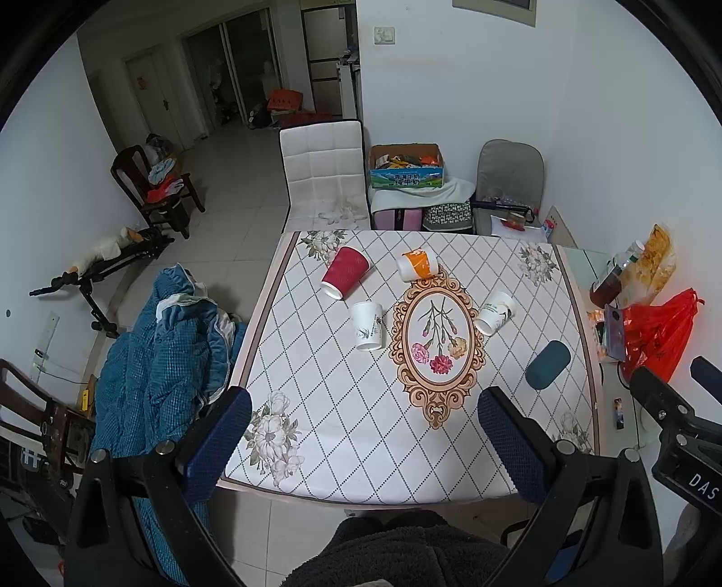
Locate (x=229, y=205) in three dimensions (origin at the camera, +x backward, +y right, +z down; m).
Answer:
(-2.173, -1.199, -0.917)

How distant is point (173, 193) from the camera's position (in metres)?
1.67

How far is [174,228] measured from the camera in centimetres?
194.9

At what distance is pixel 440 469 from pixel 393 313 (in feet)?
1.18

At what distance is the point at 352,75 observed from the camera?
5.836 ft

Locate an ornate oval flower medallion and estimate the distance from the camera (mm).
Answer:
[436,342], 591 mm

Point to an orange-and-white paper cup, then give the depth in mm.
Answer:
(417, 264), 631 mm

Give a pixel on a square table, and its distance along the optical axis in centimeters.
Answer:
(451, 470), 44.0 centimeters

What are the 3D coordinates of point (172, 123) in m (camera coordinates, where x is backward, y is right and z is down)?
(-2.846, -3.000, -2.883)

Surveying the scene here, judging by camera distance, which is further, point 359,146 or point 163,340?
point 359,146

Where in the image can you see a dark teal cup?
(548, 363)

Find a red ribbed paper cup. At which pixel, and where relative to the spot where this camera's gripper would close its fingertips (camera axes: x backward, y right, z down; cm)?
[344,272], offset (-50.4, -4.1, -11.6)

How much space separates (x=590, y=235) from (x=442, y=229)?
71.3 cm

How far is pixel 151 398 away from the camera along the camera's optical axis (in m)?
0.78

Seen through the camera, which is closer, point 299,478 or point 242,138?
point 299,478

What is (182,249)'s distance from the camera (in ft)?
6.25

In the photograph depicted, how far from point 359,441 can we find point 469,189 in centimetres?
127.1

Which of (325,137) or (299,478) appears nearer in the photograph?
(299,478)

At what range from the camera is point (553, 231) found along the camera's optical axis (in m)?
1.10

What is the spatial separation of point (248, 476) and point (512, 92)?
1.69 meters

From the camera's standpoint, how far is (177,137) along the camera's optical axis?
10.024ft

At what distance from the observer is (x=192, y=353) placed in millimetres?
869
